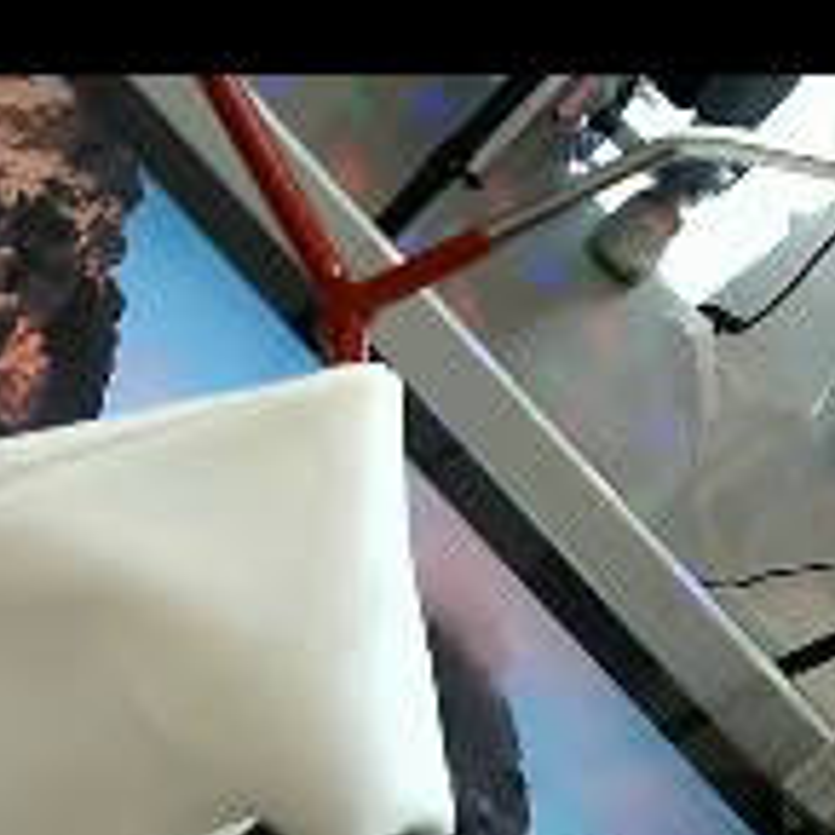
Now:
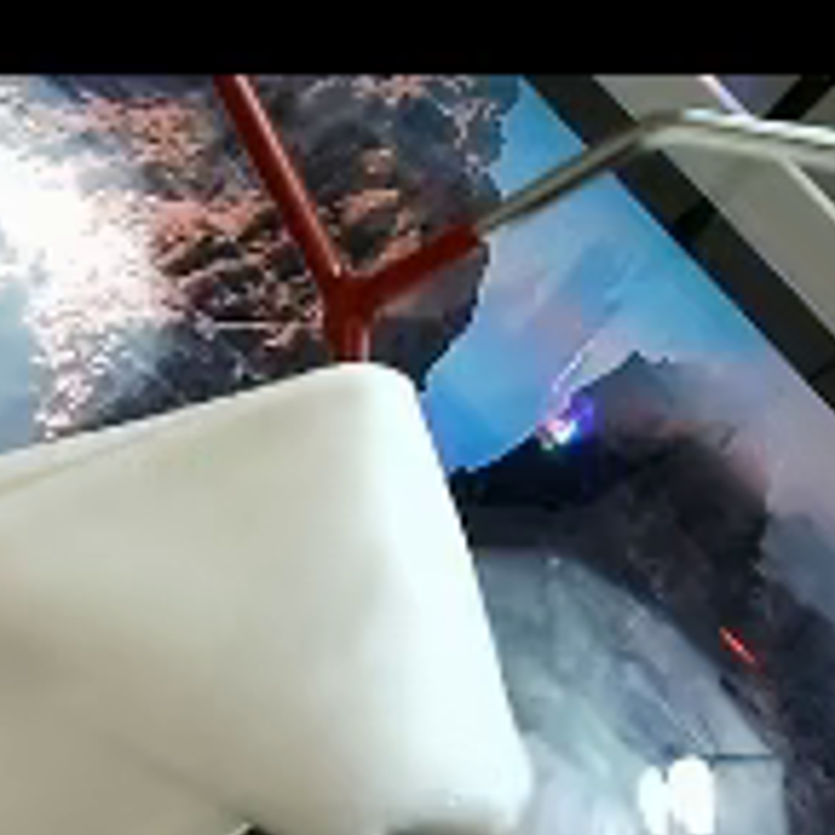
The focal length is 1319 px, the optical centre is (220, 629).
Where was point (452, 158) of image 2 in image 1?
[72, 261]
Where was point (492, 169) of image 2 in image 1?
[115, 274]
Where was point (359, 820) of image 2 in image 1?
moved
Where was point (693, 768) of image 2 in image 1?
out of view
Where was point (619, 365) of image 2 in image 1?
hidden
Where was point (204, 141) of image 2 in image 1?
out of view
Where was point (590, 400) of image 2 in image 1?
hidden
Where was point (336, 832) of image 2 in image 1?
moved
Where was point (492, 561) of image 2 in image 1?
hidden
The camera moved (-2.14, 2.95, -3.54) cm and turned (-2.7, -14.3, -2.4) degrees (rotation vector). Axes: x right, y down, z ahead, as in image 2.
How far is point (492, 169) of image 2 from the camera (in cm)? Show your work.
Match in image 1: (115, 274)
Lens distortion: small
Corrected for the turn = (115, 274) rotated by (2.7, 14.3, 2.4) degrees = (464, 204)
Disparity in y = 204 - 169 = 35 px
Pixels from centre = 204 - 629 = -425 px
Depth = (focal length × move down - pixels from centre × move ahead) / disparity = (1319 × 2.95 - (-425) × (-3.54)) / 35 = (3891.05 - 1504.5) / 35 = 2386.55 / 35 = 68.2 cm
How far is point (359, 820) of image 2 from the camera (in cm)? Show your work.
Match in image 1: it moved, so can't triangulate
Estimated depth ≈ 12.5 cm
